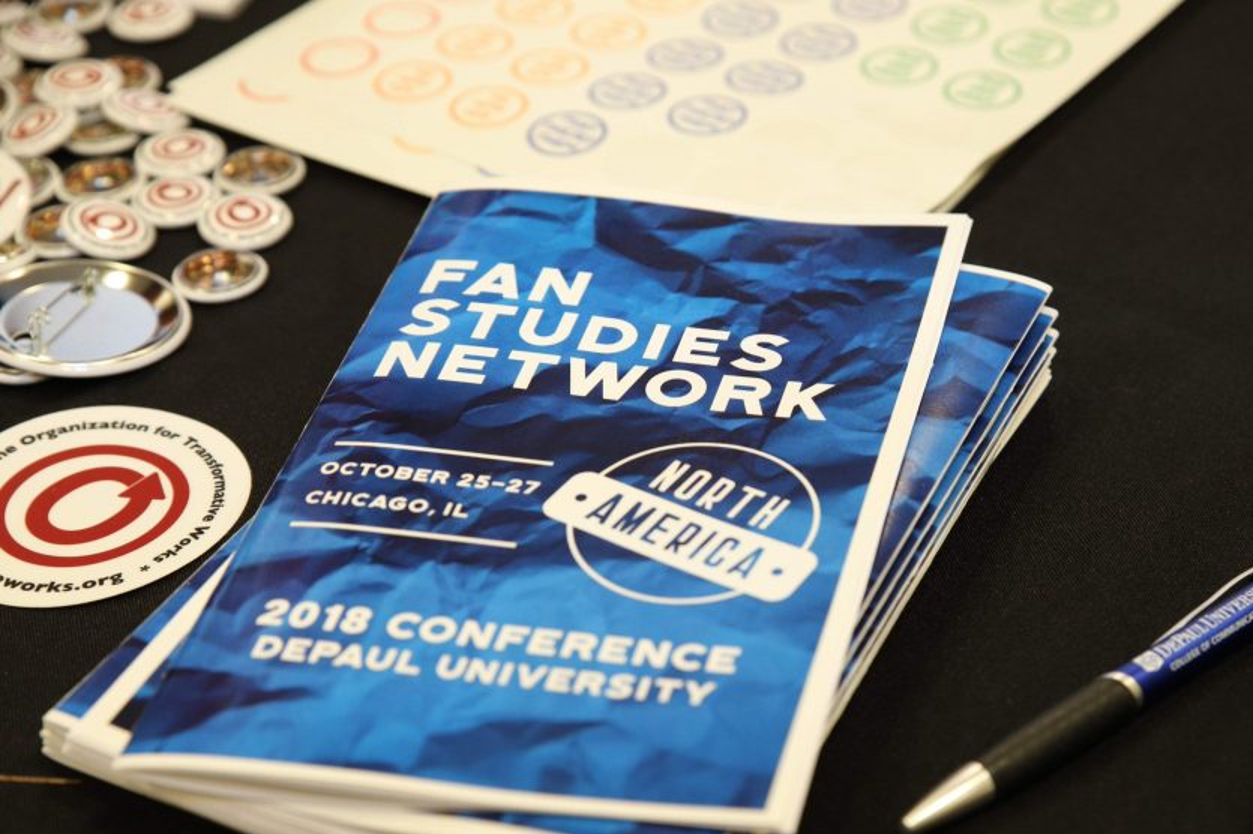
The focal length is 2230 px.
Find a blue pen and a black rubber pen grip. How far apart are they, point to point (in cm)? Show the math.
Blue pen: at (1138, 677), depth ≈ 51.0 cm
Black rubber pen grip: at (1061, 732), depth ≈ 50.1 cm
Difference in the image plane ≈ 2.2 cm
Depth difference = 51.0 − 50.1 = 0.9 cm
Straight-line distance = √(difference in the image plane² + depth difference²) = √(2.2² + 0.9²) = 2.4 cm
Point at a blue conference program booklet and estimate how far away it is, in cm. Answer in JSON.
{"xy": [573, 516], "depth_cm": 52.3}
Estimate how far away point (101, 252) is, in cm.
64.2
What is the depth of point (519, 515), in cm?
52.4
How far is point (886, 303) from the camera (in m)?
0.575
